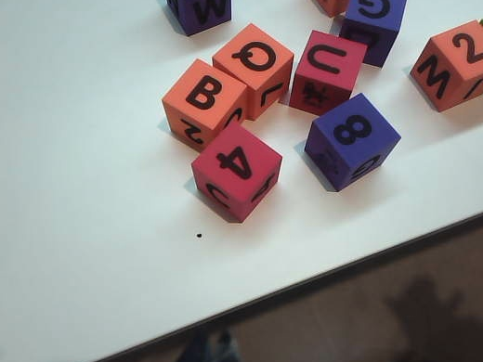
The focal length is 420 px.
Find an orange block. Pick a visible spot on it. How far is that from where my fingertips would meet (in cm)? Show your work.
Where the fingertips would meet: pixel (211, 344), depth ~ 9.5 cm
Orange block: pixel (252, 58), depth ~ 35.8 cm
Forward = object depth - fingertip depth = 35.8 - 9.5 = 26.3 cm
Right of the fingertips ~ 0.8 cm
Down from the fingertips ~ -13.8 cm
Straight-line distance = sqrt(forward**2 + right**2 + down**2) = sqrt(26.3**2 + 0.8**2 + (-13.8)**2) = 29.7 cm
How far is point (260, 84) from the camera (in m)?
0.348
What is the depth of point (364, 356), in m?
1.004
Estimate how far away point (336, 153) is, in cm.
32.5
